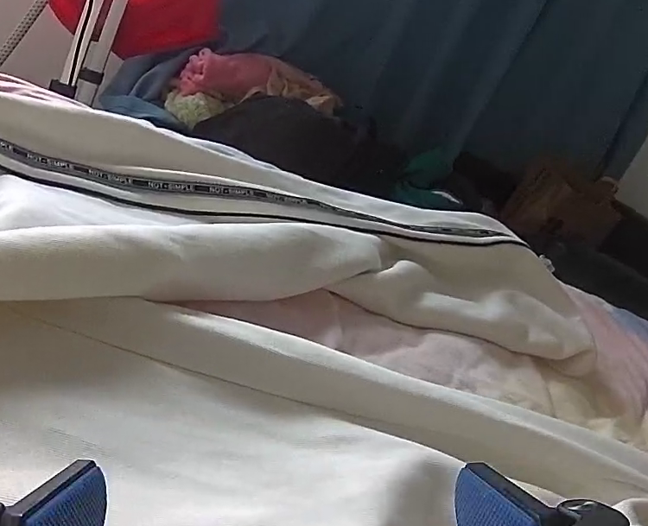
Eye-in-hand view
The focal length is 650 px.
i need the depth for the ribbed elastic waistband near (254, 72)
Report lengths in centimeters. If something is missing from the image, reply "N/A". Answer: N/A
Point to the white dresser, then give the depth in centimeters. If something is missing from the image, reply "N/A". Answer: N/A
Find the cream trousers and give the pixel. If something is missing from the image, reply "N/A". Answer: (18, 268)
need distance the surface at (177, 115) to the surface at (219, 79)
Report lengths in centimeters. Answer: I get 13 centimeters.
